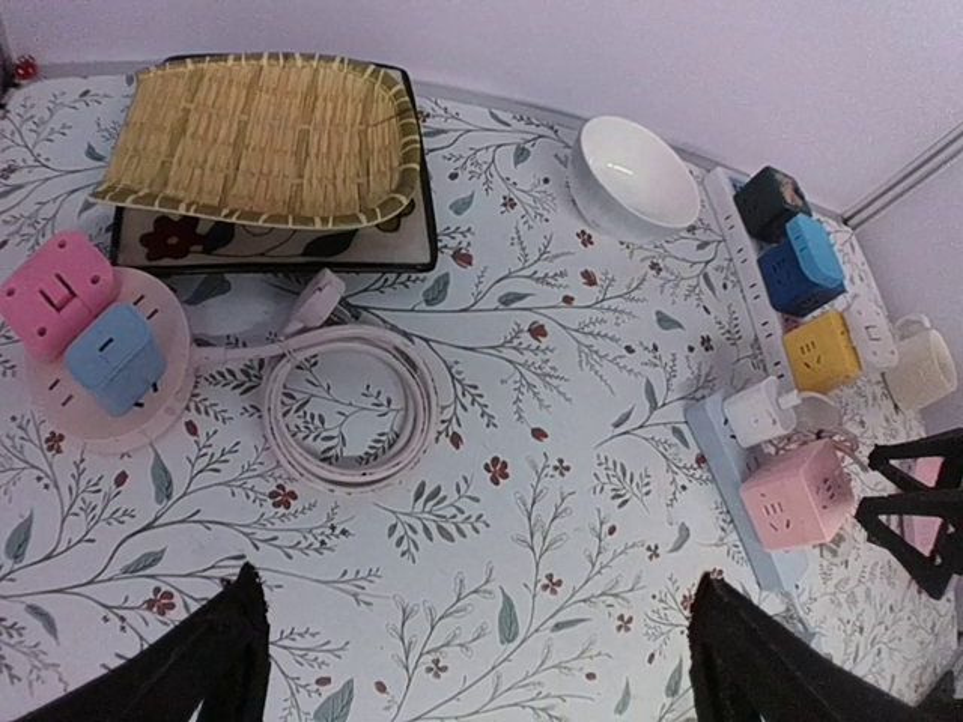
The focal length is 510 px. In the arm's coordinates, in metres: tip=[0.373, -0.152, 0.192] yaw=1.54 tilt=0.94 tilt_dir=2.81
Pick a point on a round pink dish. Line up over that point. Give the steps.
Round pink dish: pixel (151, 399)
Spot straight below the gripper: (350, 587)
Error right in the image ≈ -0.116 m
Error up in the image ≈ 0.081 m
Image right, in the arm's axes = (cos(yaw), sin(yaw)) = (cos(1.54), sin(1.54)) = (0.031, 1.000)
Image up, in the arm's axes = (-sin(yaw), cos(yaw)) = (-1.000, 0.031)
Move = error right * image right + error up * image up = -0.116 * (0.031, 1.000) + 0.081 * (-1.000, 0.031) = (-0.085, -0.113) m
Target = tip + move = (0.373, -0.152) + (-0.085, -0.113) = (0.288, -0.265) m
Distance to move = sqrt((-0.085)^2 + (-0.113)^2) = 0.141 m
Lined up already (within 0.02 m)? 0.141 >= 0.02, so no
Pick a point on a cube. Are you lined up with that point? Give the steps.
Cube: pixel (795, 494)
Spot straight below the gripper: (350, 587)
Error right in the image ≈ 0.273 m
Error up in the image ≈ 0.045 m
Image right, in the arm's axes = (cos(yaw), sin(yaw)) = (cos(1.54), sin(1.54)) = (0.031, 1.000)
Image up, in the arm's axes = (-sin(yaw), cos(yaw)) = (-1.000, 0.031)
Move = error right * image right + error up * image up = 0.273 * (0.031, 1.000) + 0.045 * (-1.000, 0.031) = (-0.037, 0.274) m
Target = tip + move = (0.373, -0.152) + (-0.037, 0.274) = (0.336, 0.122) m
Distance to move = sqrt((-0.037)^2 + 0.274^2) = 0.276 m
Lined up (within 0.02 m)? 0.276 >= 0.02, so no
